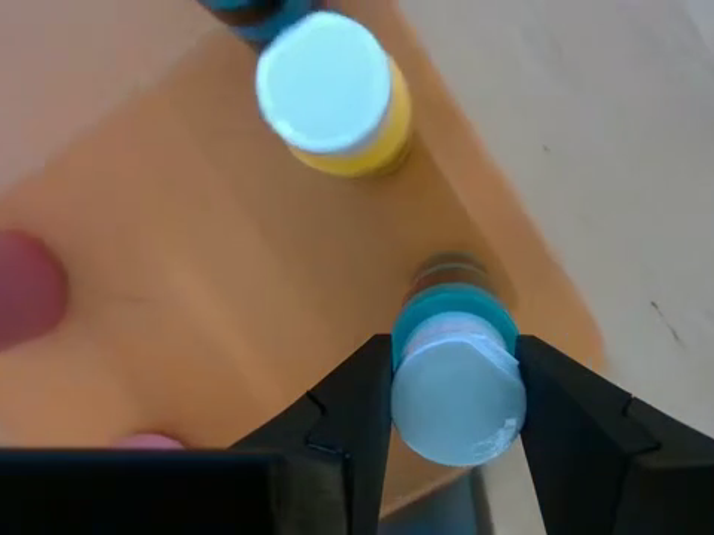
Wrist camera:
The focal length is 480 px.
Edge to edge, how wide is the white cap in cm?
Answer: 2.6 centimetres.
the white cap or the orange tray nearer to camera
Answer: The white cap.
From this vantage point, how far off is the blue-capped bottle in cm?
Answer: 9.2 centimetres.
